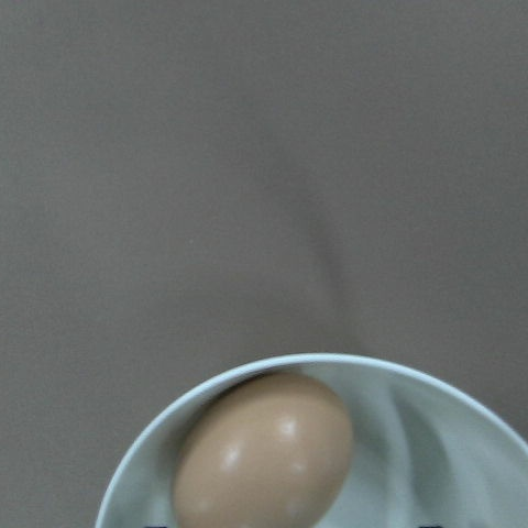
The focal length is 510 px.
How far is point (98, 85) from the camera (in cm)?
17.5
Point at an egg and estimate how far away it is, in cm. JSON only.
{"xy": [263, 462], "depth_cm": 13.3}
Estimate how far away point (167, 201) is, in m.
0.173
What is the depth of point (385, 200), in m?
0.164
